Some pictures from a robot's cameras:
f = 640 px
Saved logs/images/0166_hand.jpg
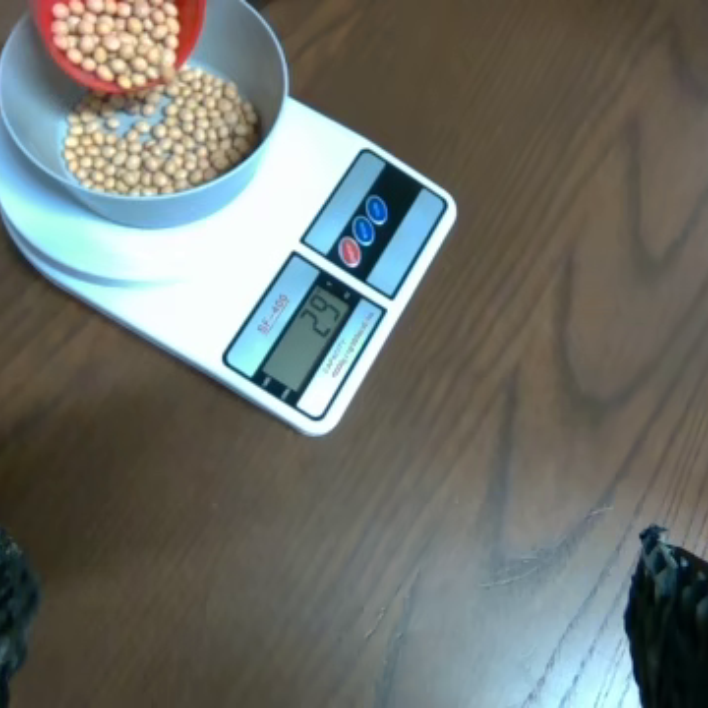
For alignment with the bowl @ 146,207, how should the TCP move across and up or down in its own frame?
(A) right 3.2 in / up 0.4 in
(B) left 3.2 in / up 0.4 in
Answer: (B)
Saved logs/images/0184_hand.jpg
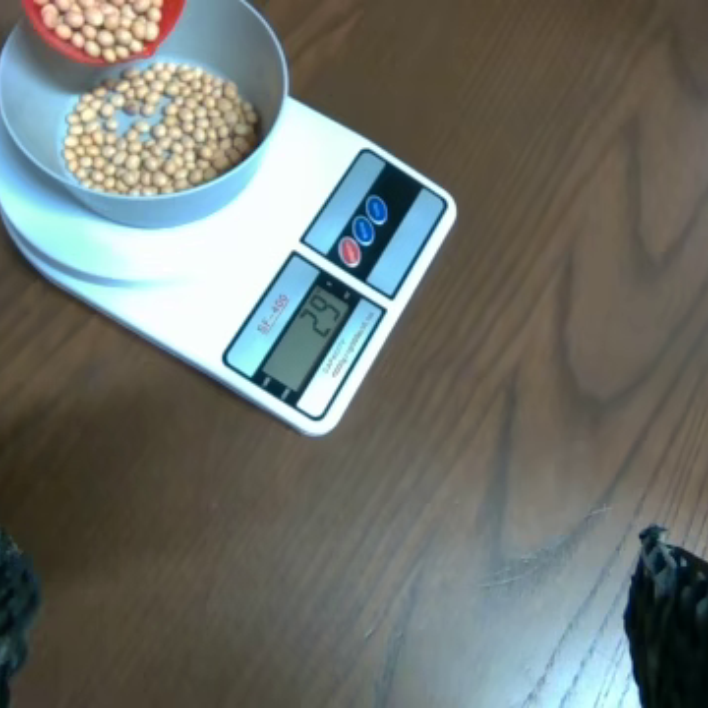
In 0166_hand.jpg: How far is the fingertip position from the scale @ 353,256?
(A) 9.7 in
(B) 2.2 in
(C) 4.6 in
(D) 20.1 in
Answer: (A)
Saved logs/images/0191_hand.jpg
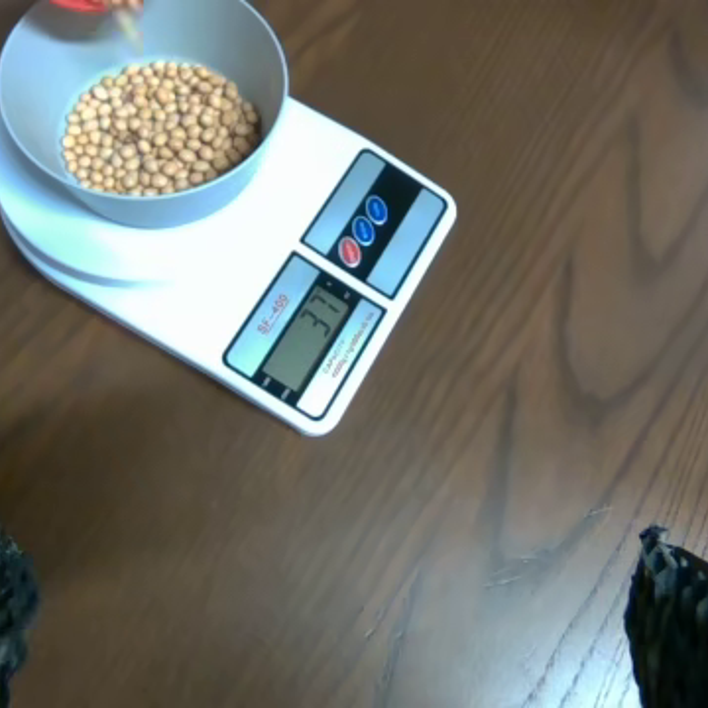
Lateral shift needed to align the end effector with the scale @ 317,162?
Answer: Left 0.4 in
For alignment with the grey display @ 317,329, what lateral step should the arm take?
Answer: Left 0.4 in
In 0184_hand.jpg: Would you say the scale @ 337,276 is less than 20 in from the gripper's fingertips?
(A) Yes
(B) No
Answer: (A)
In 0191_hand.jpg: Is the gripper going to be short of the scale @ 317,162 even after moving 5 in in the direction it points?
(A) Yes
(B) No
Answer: (A)
